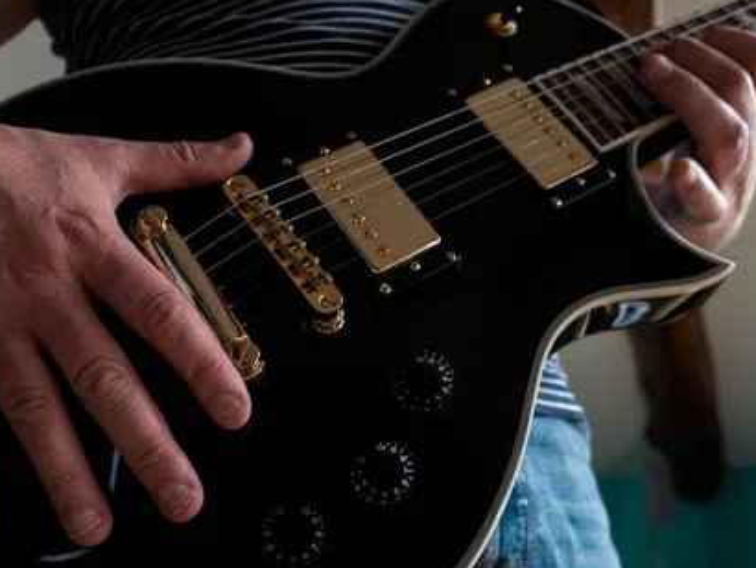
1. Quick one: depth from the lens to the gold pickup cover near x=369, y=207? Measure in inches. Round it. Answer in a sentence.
From where the picture was taken, the gold pickup cover near x=369, y=207 is about 27 in away.
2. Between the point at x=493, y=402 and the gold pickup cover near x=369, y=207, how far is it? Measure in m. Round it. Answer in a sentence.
distance from the gold pickup cover near x=369, y=207 to the point at x=493, y=402 is roughly 0.11 m
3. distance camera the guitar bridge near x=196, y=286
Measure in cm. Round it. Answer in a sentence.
The camera sees the guitar bridge near x=196, y=286 at a depth of 64 cm.
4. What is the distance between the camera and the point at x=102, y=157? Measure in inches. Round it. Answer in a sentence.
From the lens, the point at x=102, y=157 is about 26 in away.
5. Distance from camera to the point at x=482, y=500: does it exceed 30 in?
No.
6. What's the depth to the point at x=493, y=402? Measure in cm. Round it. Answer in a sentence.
The estimated depth of the point at x=493, y=402 from the camera is 66 cm.
